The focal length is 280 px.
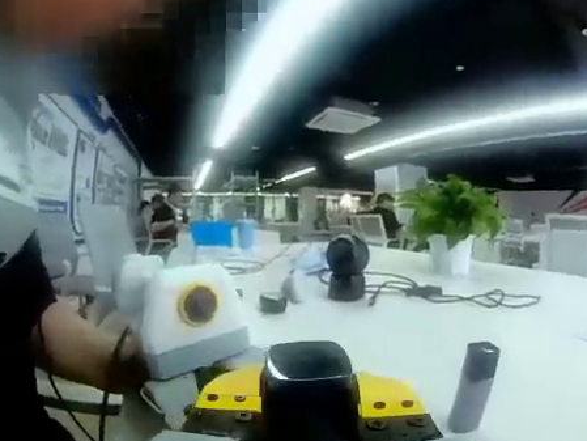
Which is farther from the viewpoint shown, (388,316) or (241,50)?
(241,50)

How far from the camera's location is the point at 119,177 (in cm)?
359.3

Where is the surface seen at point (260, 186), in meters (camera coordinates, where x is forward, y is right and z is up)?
(5.540, -0.662, 0.687)

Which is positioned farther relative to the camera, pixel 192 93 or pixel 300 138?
pixel 300 138

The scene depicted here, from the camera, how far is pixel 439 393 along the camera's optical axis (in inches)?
8.17

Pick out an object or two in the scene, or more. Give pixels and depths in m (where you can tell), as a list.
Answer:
- dark cylinder (473, 385): 0.148 m
- table (570, 402)

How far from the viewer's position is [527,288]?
52.7 centimetres

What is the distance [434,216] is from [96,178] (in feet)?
11.264

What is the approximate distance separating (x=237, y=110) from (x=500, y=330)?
13.450 ft

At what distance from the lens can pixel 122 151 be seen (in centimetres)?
365.2

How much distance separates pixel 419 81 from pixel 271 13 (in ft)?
6.268

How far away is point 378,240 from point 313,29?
243.3 cm

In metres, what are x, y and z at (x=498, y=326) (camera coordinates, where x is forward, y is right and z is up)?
(0.344, 0.342, -0.175)

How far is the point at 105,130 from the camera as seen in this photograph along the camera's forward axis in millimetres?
2836

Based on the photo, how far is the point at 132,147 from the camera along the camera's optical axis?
13.789 ft

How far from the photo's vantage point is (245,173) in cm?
554.1

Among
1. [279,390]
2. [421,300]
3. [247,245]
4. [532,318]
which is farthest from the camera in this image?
[247,245]

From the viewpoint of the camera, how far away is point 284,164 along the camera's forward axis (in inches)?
219.49
